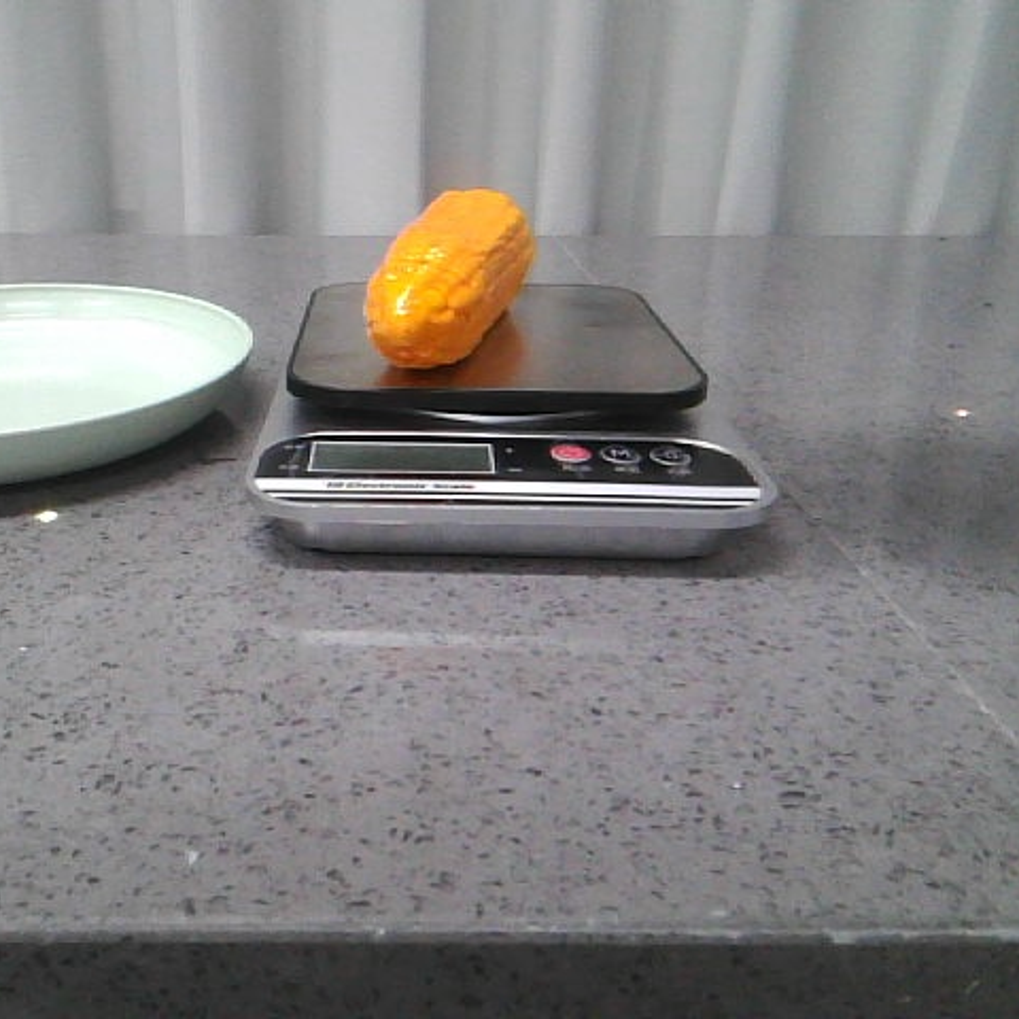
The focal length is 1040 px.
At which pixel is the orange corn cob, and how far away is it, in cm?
(444, 283), 31.7 cm
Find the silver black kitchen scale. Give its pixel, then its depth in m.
(366, 455), 0.322 m
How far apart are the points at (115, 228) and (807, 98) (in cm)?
54.7
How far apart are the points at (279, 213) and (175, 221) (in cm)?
8.2
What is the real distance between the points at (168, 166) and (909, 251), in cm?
55.7
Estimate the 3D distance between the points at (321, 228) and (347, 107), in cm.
9.0
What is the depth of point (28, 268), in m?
0.776
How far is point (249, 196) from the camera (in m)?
0.778
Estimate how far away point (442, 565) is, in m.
0.292
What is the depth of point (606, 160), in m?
0.787
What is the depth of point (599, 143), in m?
0.781
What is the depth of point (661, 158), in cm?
81.0
